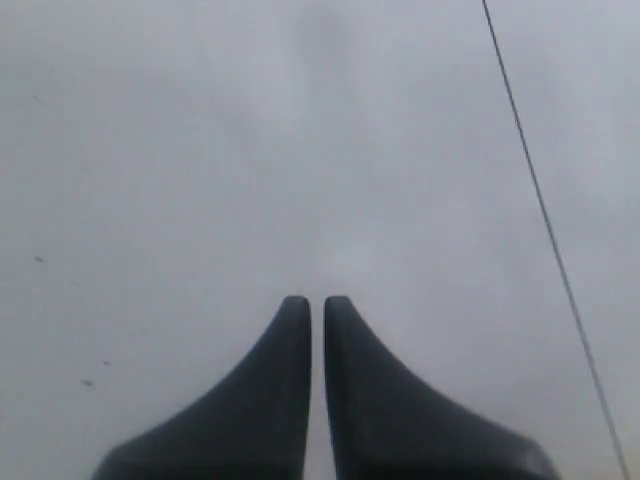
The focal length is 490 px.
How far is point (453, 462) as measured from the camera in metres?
0.052

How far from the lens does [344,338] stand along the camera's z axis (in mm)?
94

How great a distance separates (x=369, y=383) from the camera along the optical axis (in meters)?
0.077

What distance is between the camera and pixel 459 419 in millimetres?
66

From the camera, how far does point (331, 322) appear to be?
0.334 feet

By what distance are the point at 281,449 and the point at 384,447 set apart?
0.039 ft

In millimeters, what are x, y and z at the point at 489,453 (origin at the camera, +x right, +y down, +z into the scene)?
(19, 26, 55)

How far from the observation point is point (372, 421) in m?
0.064

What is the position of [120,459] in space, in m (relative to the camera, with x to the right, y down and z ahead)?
(-0.020, 0.024, 0.050)

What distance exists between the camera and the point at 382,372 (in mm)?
80

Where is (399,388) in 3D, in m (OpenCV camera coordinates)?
(0.012, 0.026, 0.075)

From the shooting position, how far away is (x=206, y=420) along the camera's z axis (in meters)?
0.063

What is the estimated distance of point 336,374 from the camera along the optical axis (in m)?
0.079
